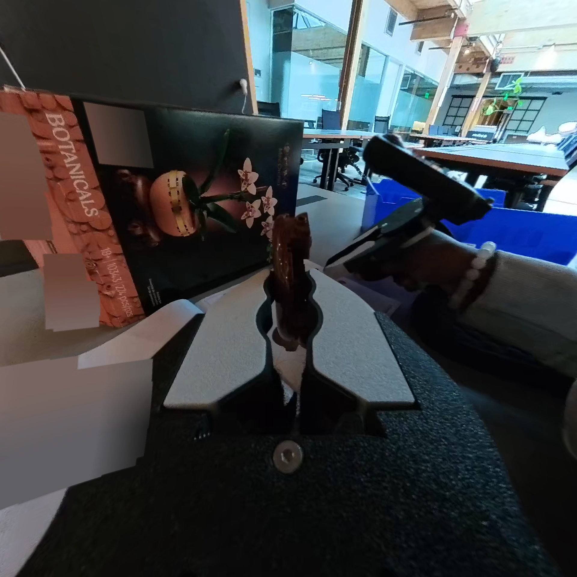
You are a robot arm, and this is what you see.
- the depth at pixel (x=435, y=340), in centimeters? No need to be exact. Digits only.
= 26
- So how far away from us is the blue bin @ (x=515, y=231) in this picture, in centimeters? No need to be exact. Digits only.
= 35
- From the camera's point of view, how much farther is pixel (x=550, y=239) than pixel (x=279, y=362), in centimeters? No need to be exact. Digits only.
= 12
- distance from camera to pixel (x=112, y=28), in centimeters? No need to be exact. Digits only.
= 24
- I'd like to know the distance between pixel (x=4, y=15) and the blue bin @ (x=515, y=231). Measure in centimeters. No need to be exact. Digits only.
= 60
- Tell me the distance from the viewpoint to pixel (x=321, y=52). Measure in centimeters. No need to be exact. Digits only.
= 438
- Tell me how far into the scene pixel (x=4, y=15) sits, measured from the camera. Measure in centimeters. No need to be exact. Digits only.
= 20
